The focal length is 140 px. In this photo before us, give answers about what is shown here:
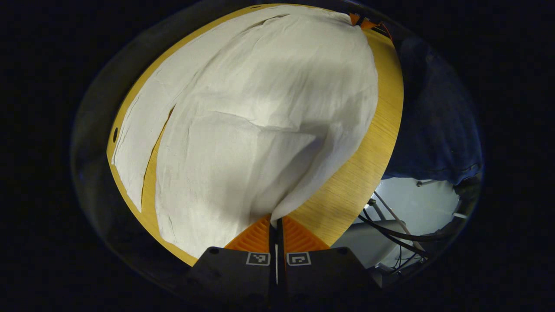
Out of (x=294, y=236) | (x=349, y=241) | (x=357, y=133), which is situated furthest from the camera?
(x=349, y=241)

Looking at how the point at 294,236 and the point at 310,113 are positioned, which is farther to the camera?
the point at 310,113

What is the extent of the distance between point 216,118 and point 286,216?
14.7 cm

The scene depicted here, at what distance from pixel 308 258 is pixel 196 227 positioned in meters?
0.17

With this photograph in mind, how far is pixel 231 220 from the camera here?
143 millimetres

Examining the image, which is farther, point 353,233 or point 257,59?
point 353,233

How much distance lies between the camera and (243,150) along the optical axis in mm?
141

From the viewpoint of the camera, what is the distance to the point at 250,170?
140 mm

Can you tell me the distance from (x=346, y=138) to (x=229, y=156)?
0.12 meters

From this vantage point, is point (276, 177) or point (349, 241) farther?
point (349, 241)

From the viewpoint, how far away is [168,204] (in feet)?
0.51

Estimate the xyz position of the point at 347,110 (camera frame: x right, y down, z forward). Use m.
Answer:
(0.076, -0.059, 0.128)

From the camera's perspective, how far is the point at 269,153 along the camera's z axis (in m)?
0.14

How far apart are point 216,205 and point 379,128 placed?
0.716ft

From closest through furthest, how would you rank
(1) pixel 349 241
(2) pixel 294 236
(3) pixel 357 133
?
(2) pixel 294 236
(3) pixel 357 133
(1) pixel 349 241

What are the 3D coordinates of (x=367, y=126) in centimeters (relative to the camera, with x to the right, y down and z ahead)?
(10.1, -4.1, 12.7)

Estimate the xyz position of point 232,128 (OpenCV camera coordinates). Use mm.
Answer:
(-49, -38, 144)

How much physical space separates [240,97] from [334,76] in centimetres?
11.6

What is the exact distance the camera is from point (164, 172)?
0.518 feet

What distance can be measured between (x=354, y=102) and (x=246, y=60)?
15.6 centimetres

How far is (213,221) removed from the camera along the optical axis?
0.482 ft

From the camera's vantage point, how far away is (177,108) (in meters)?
0.16

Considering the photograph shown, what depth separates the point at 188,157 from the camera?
151 millimetres
